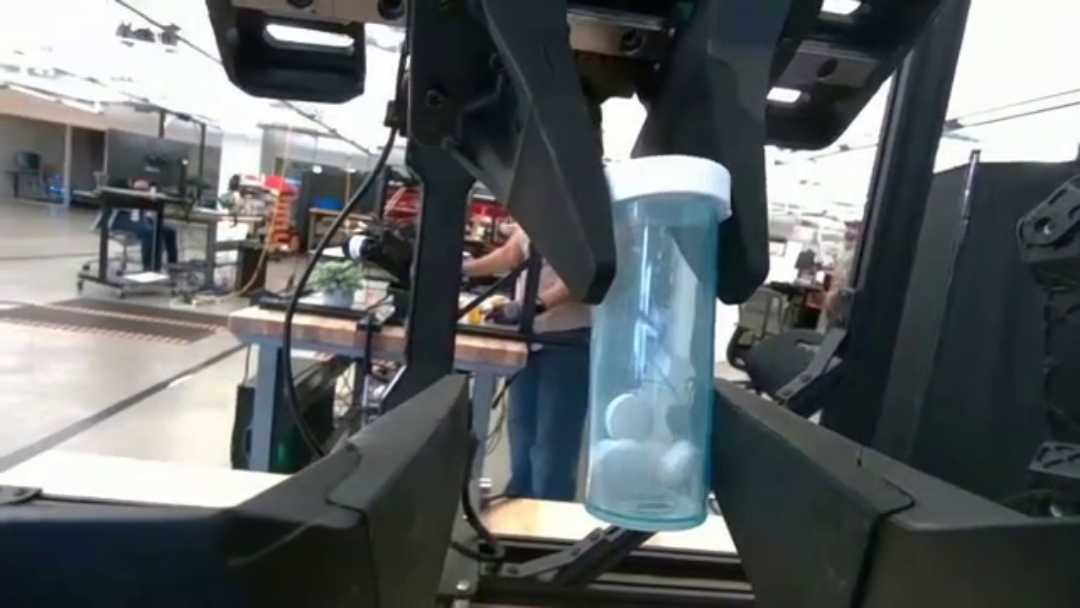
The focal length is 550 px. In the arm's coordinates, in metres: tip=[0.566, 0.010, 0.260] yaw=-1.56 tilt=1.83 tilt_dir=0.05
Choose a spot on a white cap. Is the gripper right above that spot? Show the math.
White cap: pixel (669, 174)
Spot straight below the gripper: (594, 403)
Gap right in the image: about 0.008 m
Gap up in the image: about -0.004 m
Image right, in the arm's axes = (cos(yaw), sin(yaw)) = (cos(-1.56), sin(-1.56)) = (0.011, -1.000)
Image up, in the arm's axes = (-sin(yaw), cos(yaw)) = (1.000, 0.011)
Move = gap right * image right + gap up * image up = 0.008 * (0.011, -1.000) + (-0.004) * (1.000, 0.011) = (-0.004, -0.008) m
Goal = tip + move = (0.566, 0.010) + (-0.004, -0.008) = (0.562, 0.002) m
Length of the move = sqrt((-0.004)^2 + (-0.008)^2) = 0.009 m
Lined up (within 0.02 m)? 0.009 < 0.02, so yes
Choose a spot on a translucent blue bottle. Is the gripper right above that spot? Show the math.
Translucent blue bottle: pixel (653, 318)
Spot straight below the gripper: (594, 403)
Gap right in the image: about 0.009 m
Gap up in the image: about -0.005 m (as if seen from straight overhead; perspective puts the point's pixel above the landing spot)
Image right, in the arm's axes = (cos(yaw), sin(yaw)) = (cos(-1.56), sin(-1.56)) = (0.011, -1.000)
Image up, in the arm's axes = (-sin(yaw), cos(yaw)) = (1.000, 0.011)
Move = gap right * image right + gap up * image up = 0.009 * (0.011, -1.000) + (-0.005) * (1.000, 0.011) = (-0.005, -0.009) m
Goal = tip + move = (0.566, 0.010) + (-0.005, -0.009) = (0.561, 0.001) m
Length of the move = sqrt((-0.005)^2 + (-0.009)^2) = 0.010 m
Lined up (within 0.02 m)? 0.010 < 0.02, so yes
